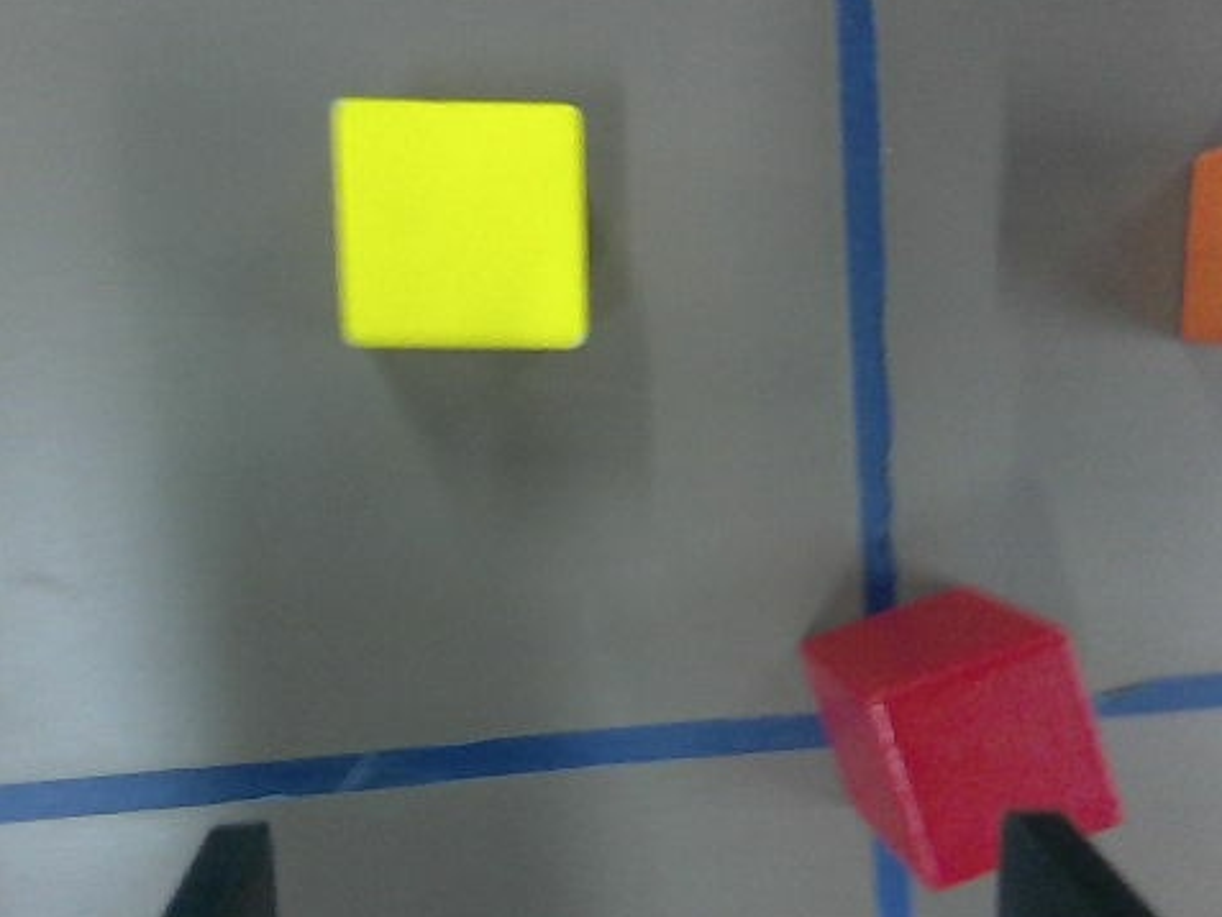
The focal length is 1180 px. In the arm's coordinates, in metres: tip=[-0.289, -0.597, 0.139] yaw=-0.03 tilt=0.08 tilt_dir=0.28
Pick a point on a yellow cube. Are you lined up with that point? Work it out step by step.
Yellow cube: at (462, 234)
Going straight down, the gripper lands at: (539, 598)
Error right in the image ≈ -0.020 m
Error up in the image ≈ 0.089 m
Image right, in the arm's axes = (cos(yaw), sin(yaw)) = (cos(-0.03), sin(-0.03)) = (1.000, -0.030)
Image up, in the arm's axes = (-sin(yaw), cos(yaw)) = (0.030, 1.000)
Move = error right * image right + error up * image up = -0.020 * (1.000, -0.030) + 0.089 * (0.030, 1.000) = (-0.017, 0.090) m
New position = tip + move = (-0.289, -0.597) + (-0.017, 0.090) = (-0.306, -0.507) m
Length of the move = sqrt((-0.017)^2 + 0.090^2) = 0.092 m
Lined up (within 0.02 m)? 0.092 >= 0.02, so no
